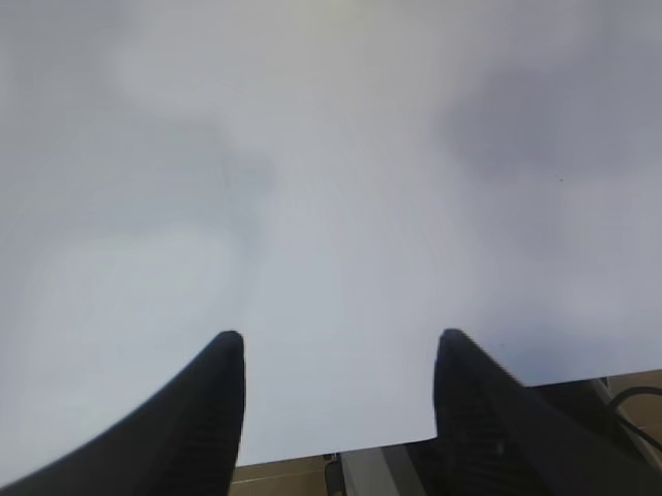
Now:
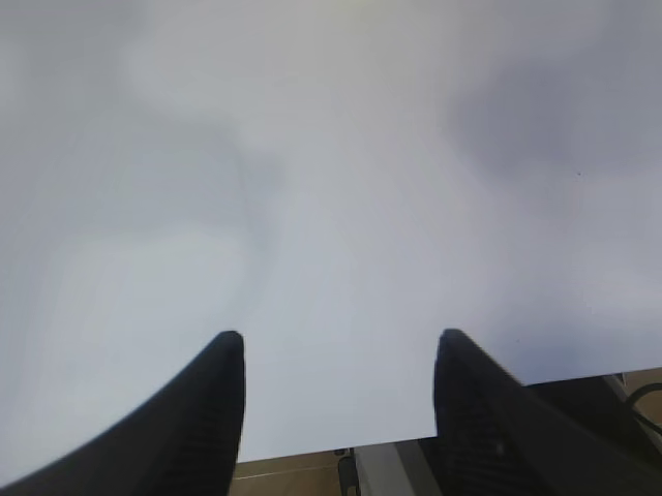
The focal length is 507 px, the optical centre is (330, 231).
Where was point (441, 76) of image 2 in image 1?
[433, 82]
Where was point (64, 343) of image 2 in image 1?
[52, 346]
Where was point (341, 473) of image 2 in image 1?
[328, 478]
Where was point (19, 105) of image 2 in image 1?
[9, 105]
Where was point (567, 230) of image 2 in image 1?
[556, 236]
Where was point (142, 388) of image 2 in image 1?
[131, 391]
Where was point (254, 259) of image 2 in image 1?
[246, 262]
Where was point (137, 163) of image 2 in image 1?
[128, 165]
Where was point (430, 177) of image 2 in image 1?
[422, 181]
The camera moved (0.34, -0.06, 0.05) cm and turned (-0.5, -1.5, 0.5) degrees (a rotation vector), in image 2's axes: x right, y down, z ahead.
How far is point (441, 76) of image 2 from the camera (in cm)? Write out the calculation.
Same point in image 1: (433, 82)
Lens distortion: small
With the camera's turn undone = (433, 82) rotated by (0.5, 1.5, -0.5) degrees = (446, 75)
Shift in x = 446 - 441 = 5 px, too small to triangulate
Depth by eye: about 31.1 cm
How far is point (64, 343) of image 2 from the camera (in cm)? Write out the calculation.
Same point in image 1: (52, 346)
Lens distortion: small
With the camera's turn undone = (52, 346) rotated by (0.5, 1.5, -0.5) degrees = (71, 342)
Shift in x = 71 - 64 = 7 px, too small to triangulate
Depth by eye: about 30.6 cm
